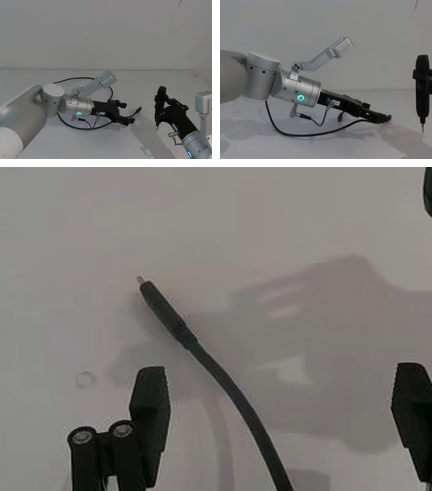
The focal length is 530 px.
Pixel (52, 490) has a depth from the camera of nineteen centimetres.
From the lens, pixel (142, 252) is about twenty-six centimetres away.
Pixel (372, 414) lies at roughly twenty-one centimetres from the camera.
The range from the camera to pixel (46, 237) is twenty-six centimetres.
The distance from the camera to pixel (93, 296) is twenty-four centimetres.
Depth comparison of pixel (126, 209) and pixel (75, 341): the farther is pixel (126, 209).
